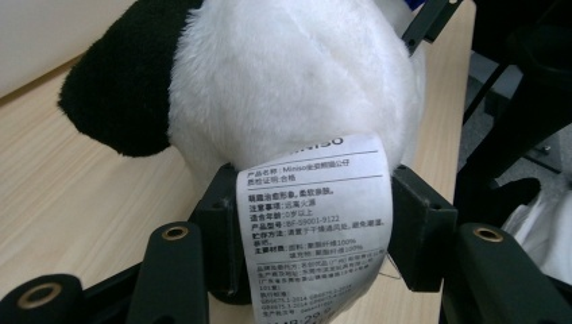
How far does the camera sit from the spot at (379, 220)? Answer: Roughly 7.4 centimeters from the viewpoint.
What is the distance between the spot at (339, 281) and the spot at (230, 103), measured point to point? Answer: 5.8 centimeters or so.
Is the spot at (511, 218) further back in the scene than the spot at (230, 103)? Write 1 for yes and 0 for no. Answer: 1
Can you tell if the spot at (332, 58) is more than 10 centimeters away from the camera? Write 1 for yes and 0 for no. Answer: 0
